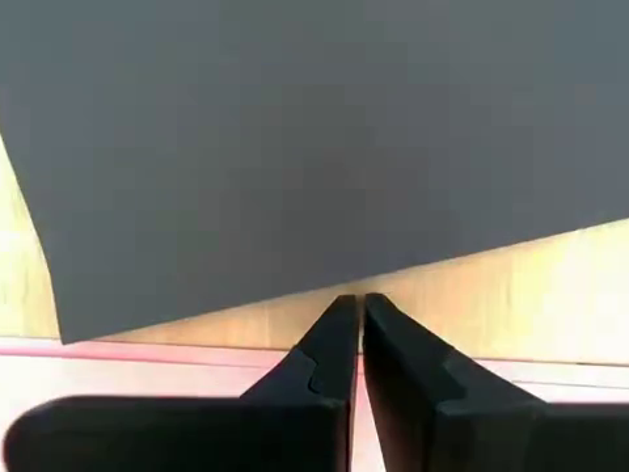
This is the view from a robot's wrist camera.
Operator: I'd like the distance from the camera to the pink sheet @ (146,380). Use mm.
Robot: 104 millimetres
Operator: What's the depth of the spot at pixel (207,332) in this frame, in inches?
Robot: 4.0 inches
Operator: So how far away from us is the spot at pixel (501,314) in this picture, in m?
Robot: 0.105 metres
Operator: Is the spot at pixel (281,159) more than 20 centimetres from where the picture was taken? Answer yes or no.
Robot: No
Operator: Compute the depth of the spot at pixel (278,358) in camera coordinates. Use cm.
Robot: 10.4 centimetres
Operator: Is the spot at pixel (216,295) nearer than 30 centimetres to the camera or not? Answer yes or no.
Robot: Yes
